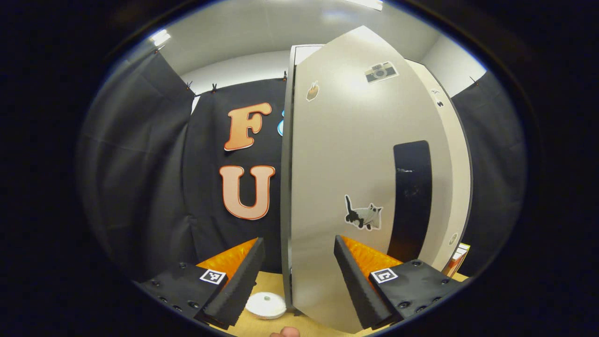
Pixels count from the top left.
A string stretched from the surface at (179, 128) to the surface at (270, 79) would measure 714 mm.
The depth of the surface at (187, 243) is 574 mm.
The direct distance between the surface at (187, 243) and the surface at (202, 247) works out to 110 mm.
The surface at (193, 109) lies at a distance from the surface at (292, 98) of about 932 mm.
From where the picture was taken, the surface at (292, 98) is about 325 mm away.
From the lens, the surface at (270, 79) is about 861 mm away.
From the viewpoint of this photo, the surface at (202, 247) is 652 mm away.
